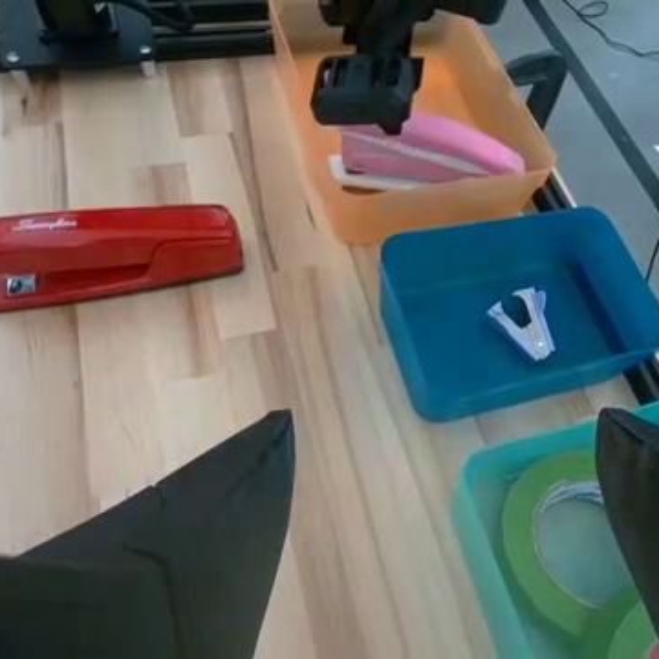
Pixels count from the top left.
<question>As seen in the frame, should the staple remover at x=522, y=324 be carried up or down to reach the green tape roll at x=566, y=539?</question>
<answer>Down</answer>
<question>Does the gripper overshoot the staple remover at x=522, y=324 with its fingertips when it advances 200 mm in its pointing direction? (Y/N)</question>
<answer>N</answer>
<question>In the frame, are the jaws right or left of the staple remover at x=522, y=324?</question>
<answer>Left</answer>
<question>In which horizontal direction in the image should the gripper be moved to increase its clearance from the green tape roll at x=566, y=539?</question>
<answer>Left</answer>
